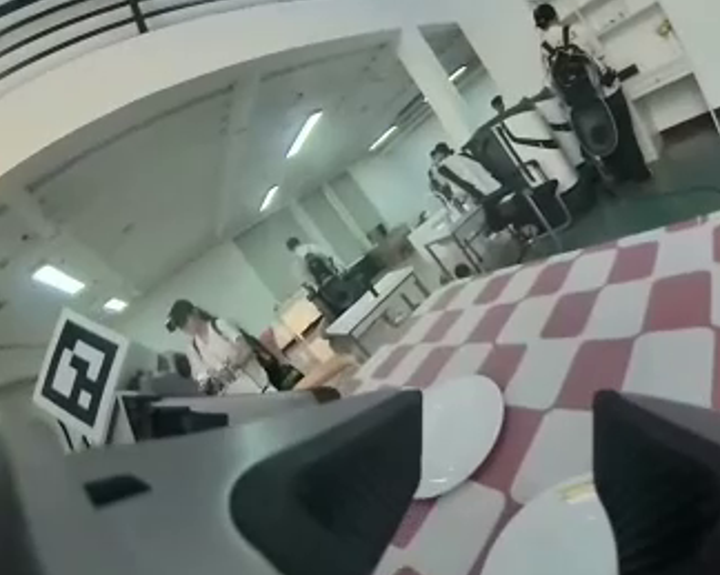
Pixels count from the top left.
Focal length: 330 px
| extra depth of the point at (325, 52) over the point at (596, 109) (m) | 0.93 |
| the point at (303, 65) depth estimate (m) | 3.10 |
| the point at (458, 243) distance from lens (m) | 2.78 |
